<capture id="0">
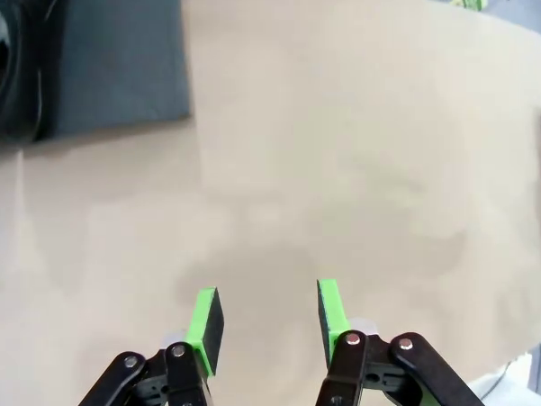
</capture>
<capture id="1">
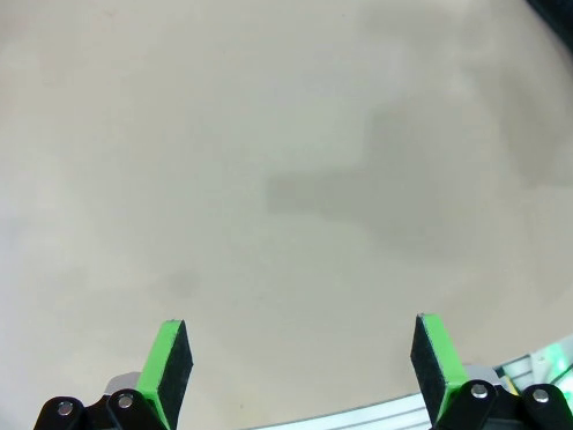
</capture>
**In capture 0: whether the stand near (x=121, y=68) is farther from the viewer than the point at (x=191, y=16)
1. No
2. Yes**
1. No

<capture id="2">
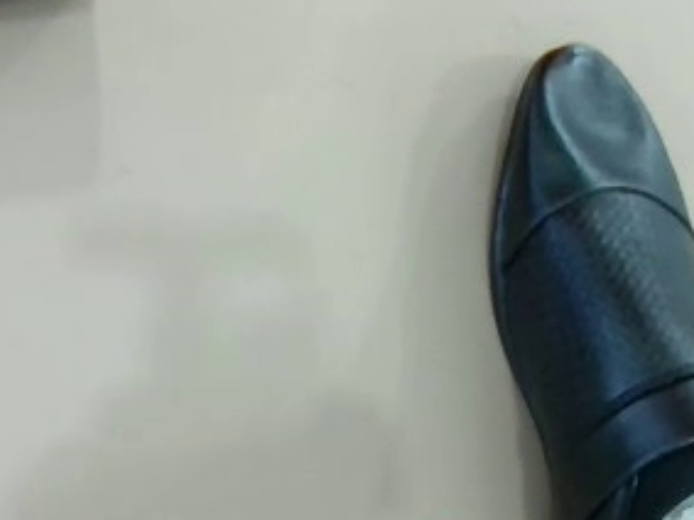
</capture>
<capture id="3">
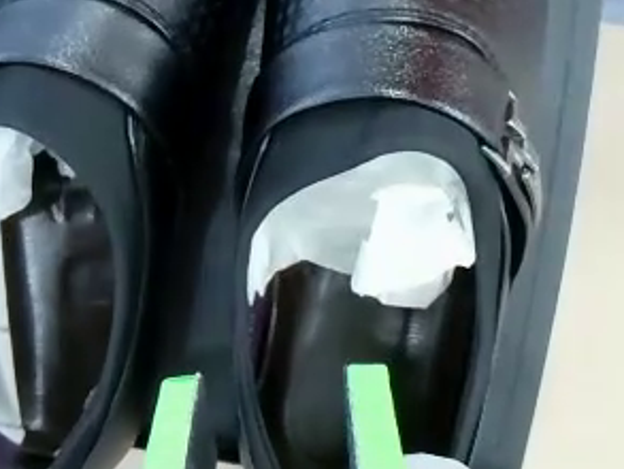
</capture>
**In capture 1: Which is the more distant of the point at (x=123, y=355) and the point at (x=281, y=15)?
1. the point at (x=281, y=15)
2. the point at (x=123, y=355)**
2. the point at (x=123, y=355)

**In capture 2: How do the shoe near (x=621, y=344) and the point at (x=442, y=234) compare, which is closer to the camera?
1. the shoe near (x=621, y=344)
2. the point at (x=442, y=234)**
1. the shoe near (x=621, y=344)

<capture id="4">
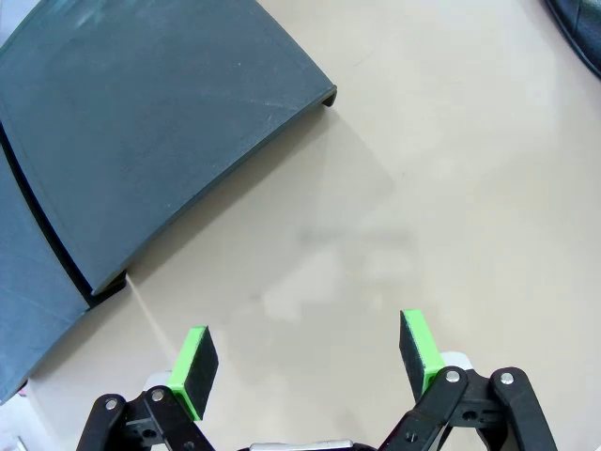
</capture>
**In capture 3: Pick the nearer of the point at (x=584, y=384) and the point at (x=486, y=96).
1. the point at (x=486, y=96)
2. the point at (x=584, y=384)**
1. the point at (x=486, y=96)

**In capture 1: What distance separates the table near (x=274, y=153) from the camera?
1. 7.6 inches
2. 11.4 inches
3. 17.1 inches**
2. 11.4 inches

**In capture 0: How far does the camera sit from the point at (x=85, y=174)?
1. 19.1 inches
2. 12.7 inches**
2. 12.7 inches

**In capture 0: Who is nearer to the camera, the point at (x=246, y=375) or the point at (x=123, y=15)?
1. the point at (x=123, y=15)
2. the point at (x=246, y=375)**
1. the point at (x=123, y=15)

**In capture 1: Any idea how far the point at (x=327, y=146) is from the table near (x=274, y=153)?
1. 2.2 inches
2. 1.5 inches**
2. 1.5 inches

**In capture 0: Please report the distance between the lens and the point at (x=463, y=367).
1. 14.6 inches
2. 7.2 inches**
1. 14.6 inches

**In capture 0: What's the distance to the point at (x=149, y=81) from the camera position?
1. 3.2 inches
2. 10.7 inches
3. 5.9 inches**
2. 10.7 inches

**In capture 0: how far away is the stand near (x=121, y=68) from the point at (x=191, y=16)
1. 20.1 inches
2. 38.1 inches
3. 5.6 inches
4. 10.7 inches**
3. 5.6 inches

